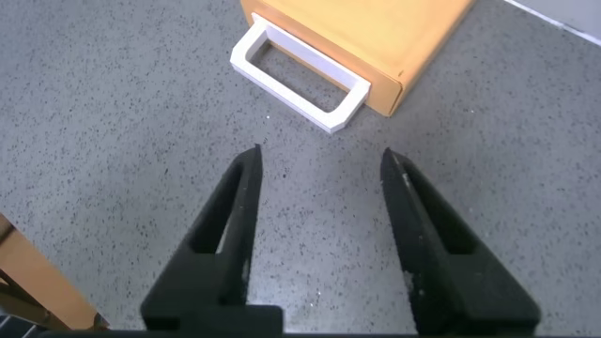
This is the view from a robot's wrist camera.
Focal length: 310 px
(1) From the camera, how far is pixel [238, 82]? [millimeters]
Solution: 365 millimeters
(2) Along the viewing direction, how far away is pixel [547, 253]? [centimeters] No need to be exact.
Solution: 29 centimeters
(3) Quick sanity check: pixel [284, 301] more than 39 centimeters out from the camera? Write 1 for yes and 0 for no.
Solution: 0
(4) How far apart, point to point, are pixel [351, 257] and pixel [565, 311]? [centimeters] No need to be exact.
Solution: 20 centimeters
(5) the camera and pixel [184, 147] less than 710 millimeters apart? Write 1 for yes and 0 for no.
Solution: 1
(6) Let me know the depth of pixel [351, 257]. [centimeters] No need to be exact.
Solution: 31 centimeters
